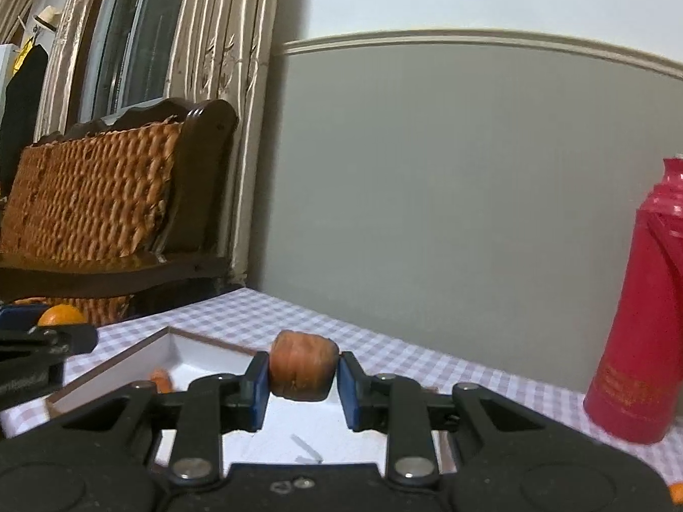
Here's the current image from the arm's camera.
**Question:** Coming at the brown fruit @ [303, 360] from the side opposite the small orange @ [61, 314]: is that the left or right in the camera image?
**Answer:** right

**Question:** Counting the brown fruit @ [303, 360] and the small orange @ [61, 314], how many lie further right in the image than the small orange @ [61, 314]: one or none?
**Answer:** one

